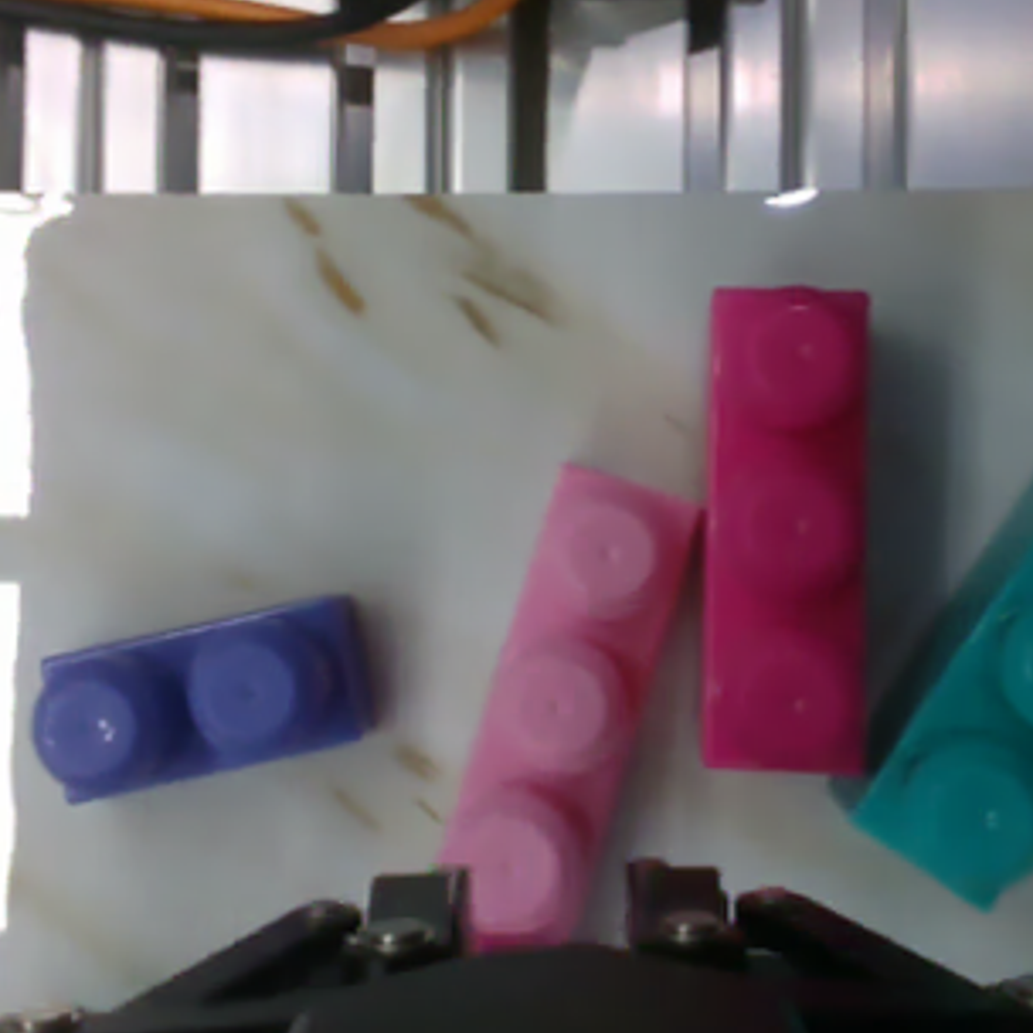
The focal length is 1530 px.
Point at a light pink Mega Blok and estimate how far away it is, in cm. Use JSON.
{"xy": [609, 562], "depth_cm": 29.7}
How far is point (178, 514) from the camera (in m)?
0.341
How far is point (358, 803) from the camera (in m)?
0.334
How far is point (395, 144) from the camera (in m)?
0.346
